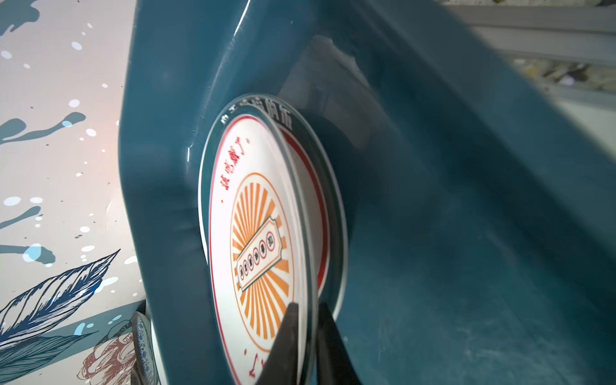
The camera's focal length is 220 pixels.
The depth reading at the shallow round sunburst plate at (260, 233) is 15.9 centimetres.
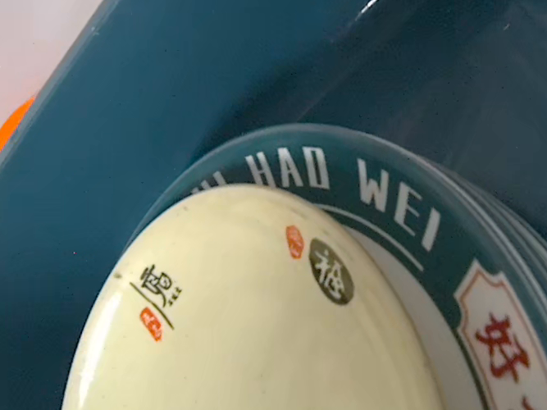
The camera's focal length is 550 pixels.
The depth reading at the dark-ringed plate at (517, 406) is 10.1 centimetres.
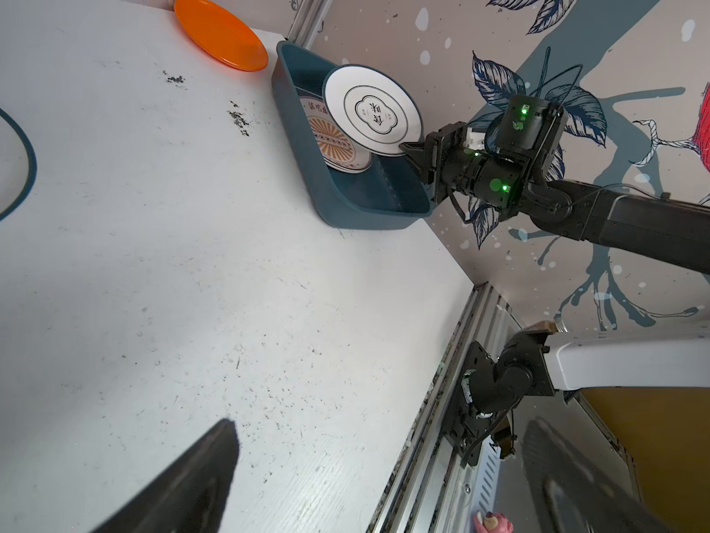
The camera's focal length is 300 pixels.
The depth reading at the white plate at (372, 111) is 50.6 centimetres.
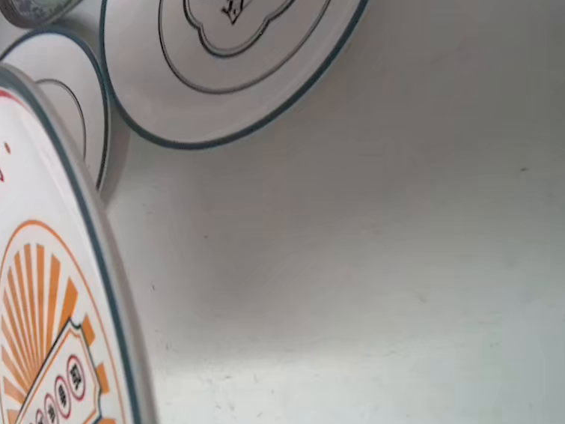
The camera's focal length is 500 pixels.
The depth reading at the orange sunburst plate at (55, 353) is 14.2 centimetres.
